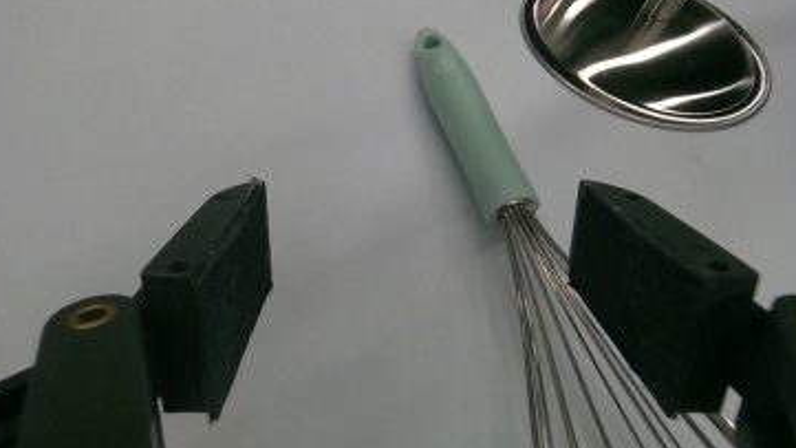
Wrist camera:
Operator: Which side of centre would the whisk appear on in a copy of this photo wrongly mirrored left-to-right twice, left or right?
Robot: Right.
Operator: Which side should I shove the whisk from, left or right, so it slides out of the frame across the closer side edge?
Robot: Left.
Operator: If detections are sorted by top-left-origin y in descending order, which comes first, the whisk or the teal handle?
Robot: The whisk.
